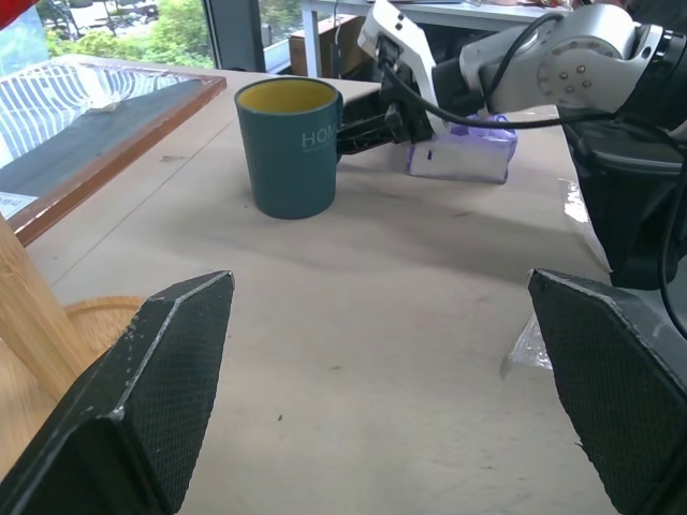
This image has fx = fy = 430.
The distance between the lens and the point at (24,155) is 39.7 cm.
The camera sees the point at (426,163) at a depth of 37.9 cm.
As far as I can tell, the point at (84,220) is 34.3 cm from the camera.
As far as I can tell, the point at (60,160) is 39.1 cm from the camera.
The point at (200,82) lies at roughly 54.5 cm from the camera.
As far as I can tell, the point at (339,371) is 23.4 cm from the camera.
